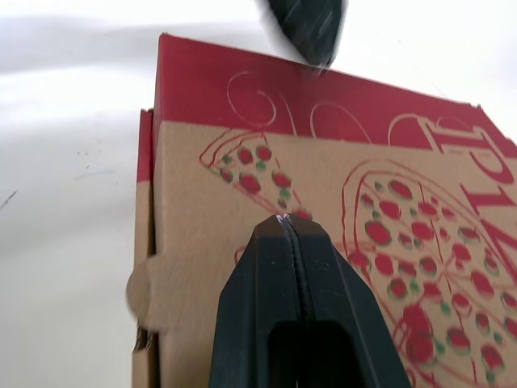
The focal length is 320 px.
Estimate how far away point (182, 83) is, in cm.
12.5
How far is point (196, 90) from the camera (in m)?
0.125
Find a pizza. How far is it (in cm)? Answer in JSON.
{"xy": [239, 157], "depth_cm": 11.6}
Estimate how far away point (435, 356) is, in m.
0.102
